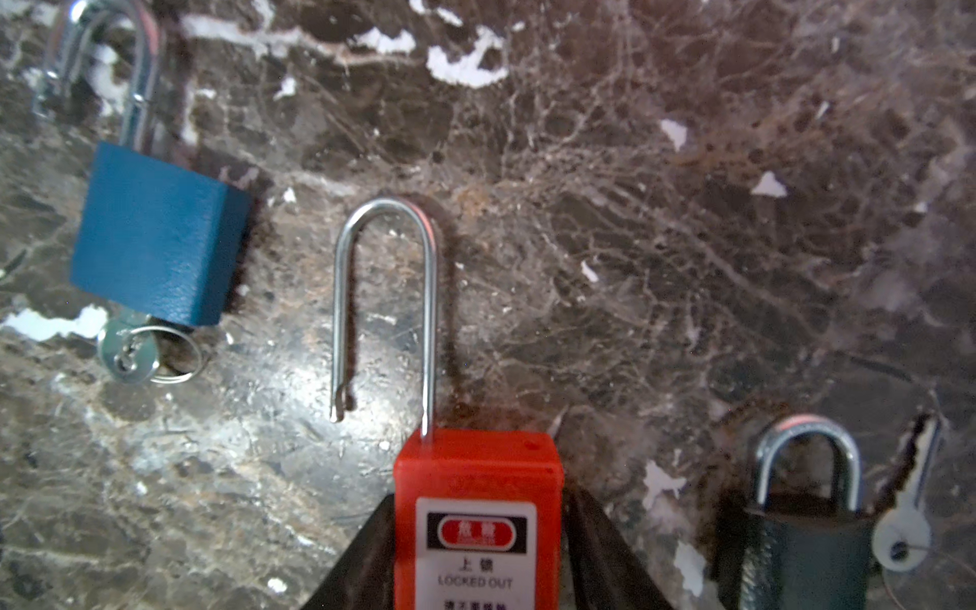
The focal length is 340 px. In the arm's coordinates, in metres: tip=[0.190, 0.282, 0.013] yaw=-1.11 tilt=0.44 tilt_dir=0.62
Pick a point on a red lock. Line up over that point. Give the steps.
Red lock: pixel (479, 484)
Where the gripper would land: (480, 512)
Error right in the image ≈ 0.001 m
Error up in the image ≈ 0.017 m
Image right, in the arm's axes = (cos(yaw), sin(yaw)) = (cos(-1.11), sin(-1.11)) = (0.445, -0.896)
Image up, in the arm's axes = (-sin(yaw), cos(yaw)) = (0.896, 0.445)
Move = error right * image right + error up * image up = 0.001 * (0.445, -0.896) + 0.017 * (0.896, 0.445) = (0.016, 0.007) m
Goal = tip + move = (0.190, 0.282) + (0.016, 0.007) = (0.206, 0.289) m
Distance to move = sqrt(0.016^2 + 0.007^2) = 0.017 m
Lined up already (within 0.02 m)? 0.017 < 0.02, so yes
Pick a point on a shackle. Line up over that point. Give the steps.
Shackle: pixel (384, 204)
Where the gripper would land: (480, 512)
Error right in the image ≈ -0.026 m
Error up in the image ≈ 0.079 m
Image right, in the arm's axes = (cos(yaw), sin(yaw)) = (cos(-1.11), sin(-1.11)) = (0.445, -0.896)
Image up, in the arm's axes = (-sin(yaw), cos(yaw)) = (0.896, 0.445)
Move = error right * image right + error up * image up = -0.026 * (0.445, -0.896) + 0.079 * (0.896, 0.445) = (0.059, 0.058) m
Goal = tip + move = (0.190, 0.282) + (0.059, 0.058) = (0.249, 0.340) m
Distance to move = sqrt(0.059^2 + 0.058^2) = 0.083 m
Lined up already (within 0.02 m)? 0.083 >= 0.02, so no
